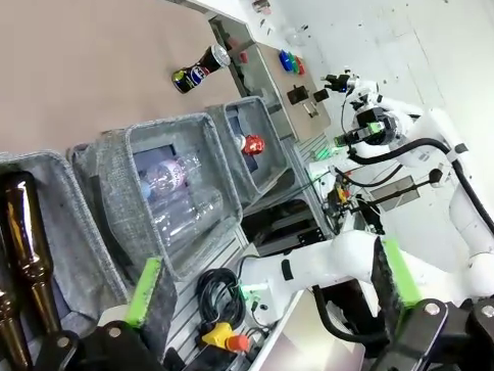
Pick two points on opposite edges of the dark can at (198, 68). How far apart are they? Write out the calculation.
Actual span ≈ 14.0 cm
Opposite edges: (174, 85), (225, 51)
Span in pixels = √((225 − 174)² + (85 − 51)²) = 61 px
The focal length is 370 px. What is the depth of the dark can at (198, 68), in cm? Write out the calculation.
Depth = focal length × actual span / span in pixels = 370 × 14.0 / 61 = 84.9 cm
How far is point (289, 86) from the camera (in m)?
2.197
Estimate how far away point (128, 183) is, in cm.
43.8
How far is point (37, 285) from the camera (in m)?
0.323
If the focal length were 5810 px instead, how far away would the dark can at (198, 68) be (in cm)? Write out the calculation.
Depth = focal length × actual span / span in pixels = 5810 × 14.0 / 61 = 1333.4 cm
